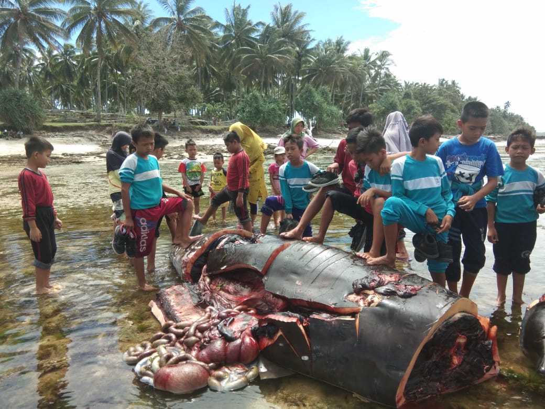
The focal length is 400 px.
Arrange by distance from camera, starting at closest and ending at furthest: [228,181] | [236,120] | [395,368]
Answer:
[395,368], [228,181], [236,120]

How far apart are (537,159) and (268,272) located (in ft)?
117

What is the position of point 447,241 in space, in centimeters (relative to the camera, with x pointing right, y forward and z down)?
(169, 389, 36)

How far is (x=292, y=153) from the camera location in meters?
5.39

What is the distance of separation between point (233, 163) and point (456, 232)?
373 cm

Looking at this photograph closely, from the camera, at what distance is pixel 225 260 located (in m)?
4.29

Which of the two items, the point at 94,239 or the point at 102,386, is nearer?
the point at 102,386

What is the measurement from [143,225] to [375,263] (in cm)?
274

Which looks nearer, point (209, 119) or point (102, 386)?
point (102, 386)

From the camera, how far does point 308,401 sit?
2750 mm

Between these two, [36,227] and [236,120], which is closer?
[36,227]

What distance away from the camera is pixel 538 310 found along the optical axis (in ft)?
10.6

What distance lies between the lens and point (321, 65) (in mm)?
54062

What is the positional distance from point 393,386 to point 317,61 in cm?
5562

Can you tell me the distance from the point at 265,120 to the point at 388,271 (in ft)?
141

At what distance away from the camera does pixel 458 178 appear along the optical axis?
399cm

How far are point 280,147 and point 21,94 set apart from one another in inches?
1203

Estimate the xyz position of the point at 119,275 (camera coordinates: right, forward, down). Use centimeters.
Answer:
(-204, 537, 94)

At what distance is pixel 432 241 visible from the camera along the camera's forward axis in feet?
11.9

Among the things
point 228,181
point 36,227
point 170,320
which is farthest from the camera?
point 228,181

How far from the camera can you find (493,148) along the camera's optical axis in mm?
3861

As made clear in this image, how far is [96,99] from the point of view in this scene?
63406 mm

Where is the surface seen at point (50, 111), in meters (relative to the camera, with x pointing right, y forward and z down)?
(-22.61, 41.09, -9.42)
